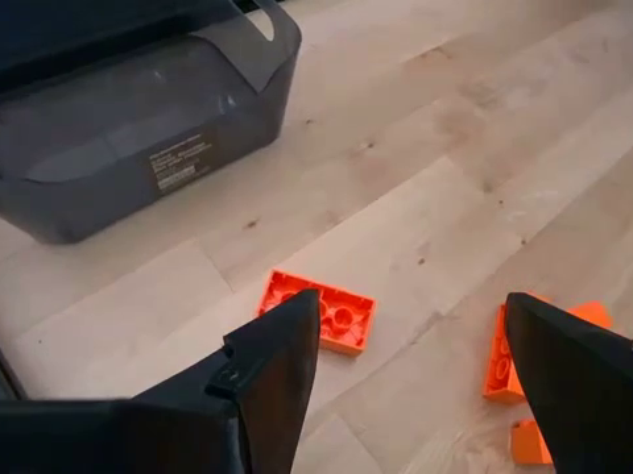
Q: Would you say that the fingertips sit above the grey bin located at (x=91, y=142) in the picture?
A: no
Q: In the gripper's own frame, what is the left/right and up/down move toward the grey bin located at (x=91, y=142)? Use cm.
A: left by 20.4 centimetres, up by 2.0 centimetres
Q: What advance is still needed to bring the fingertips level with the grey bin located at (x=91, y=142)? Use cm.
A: about 20.0 centimetres
